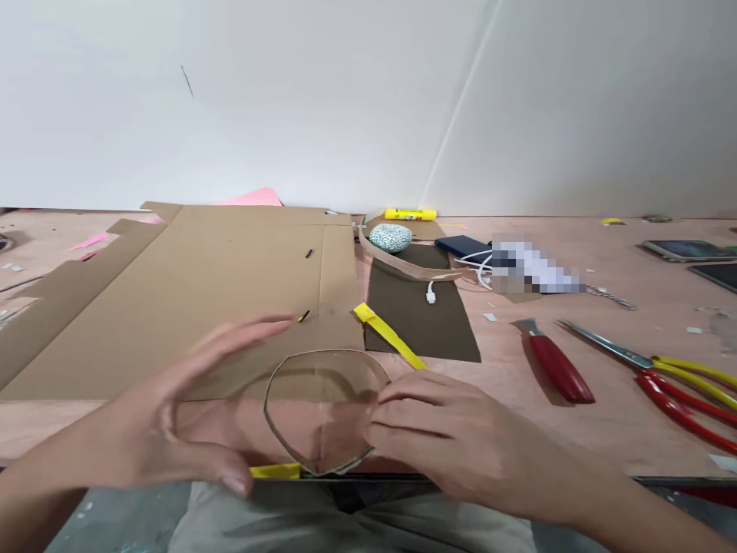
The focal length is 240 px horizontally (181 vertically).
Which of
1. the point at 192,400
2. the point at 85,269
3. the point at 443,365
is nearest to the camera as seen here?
the point at 192,400

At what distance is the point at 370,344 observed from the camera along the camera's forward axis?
307mm

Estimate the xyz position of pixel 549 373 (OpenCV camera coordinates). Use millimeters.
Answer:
(200, 144, 305)

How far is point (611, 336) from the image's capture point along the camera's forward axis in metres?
0.373

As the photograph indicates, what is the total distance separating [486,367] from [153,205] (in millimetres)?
733

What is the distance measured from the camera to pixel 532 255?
0.482 meters

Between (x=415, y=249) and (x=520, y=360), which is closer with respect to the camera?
(x=520, y=360)

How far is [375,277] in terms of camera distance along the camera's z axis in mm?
417

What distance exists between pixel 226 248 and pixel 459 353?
41.9 cm

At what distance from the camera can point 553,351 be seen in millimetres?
325

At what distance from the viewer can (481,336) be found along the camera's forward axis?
0.347m

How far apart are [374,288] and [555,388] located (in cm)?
25.6

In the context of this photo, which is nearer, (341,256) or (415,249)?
(341,256)

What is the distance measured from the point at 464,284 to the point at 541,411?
226 mm

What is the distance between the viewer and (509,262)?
0.509 meters

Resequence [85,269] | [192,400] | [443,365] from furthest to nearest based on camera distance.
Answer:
[85,269] > [443,365] > [192,400]

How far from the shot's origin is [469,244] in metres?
0.491

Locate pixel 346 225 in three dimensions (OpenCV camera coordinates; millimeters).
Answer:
(-47, -142, 503)

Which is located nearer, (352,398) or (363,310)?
(352,398)

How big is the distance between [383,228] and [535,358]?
0.328 metres

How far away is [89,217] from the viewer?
48.4 cm

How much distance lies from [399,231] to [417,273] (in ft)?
0.382

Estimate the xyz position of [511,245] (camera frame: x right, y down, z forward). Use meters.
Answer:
(0.272, -0.081, 0.512)
